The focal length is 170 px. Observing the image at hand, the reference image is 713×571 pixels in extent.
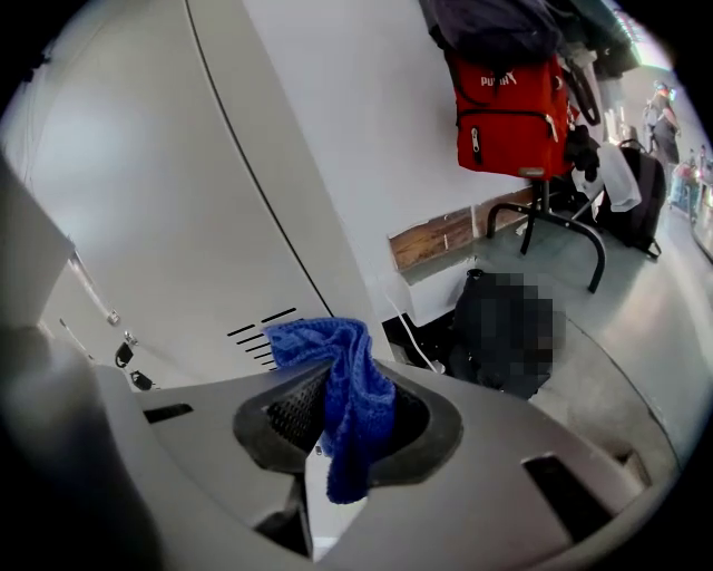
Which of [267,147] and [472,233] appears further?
[472,233]

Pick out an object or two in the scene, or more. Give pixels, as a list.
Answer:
- blue cloth (348, 390)

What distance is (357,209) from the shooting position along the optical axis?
0.49 meters

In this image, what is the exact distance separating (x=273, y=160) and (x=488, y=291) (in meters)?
0.55

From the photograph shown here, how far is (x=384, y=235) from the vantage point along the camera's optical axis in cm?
54.5

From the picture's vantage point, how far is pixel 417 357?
58.2 cm

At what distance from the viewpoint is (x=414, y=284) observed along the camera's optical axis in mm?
549

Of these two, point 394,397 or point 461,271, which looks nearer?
point 394,397

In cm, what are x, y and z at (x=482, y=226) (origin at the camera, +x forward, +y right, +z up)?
(57.8, 52.2, 23.1)

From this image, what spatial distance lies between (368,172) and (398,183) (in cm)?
10.0

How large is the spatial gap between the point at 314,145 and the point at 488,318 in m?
0.67

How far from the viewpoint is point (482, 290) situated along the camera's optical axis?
42.6cm

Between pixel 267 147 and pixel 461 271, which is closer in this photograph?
pixel 267 147

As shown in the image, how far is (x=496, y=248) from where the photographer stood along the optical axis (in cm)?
51.8

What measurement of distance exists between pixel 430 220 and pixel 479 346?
429 millimetres

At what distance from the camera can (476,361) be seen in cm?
38.4

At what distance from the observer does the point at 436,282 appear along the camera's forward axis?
0.56m

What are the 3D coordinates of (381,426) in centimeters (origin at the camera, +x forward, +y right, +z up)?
(7.7, 1.4, -8.1)
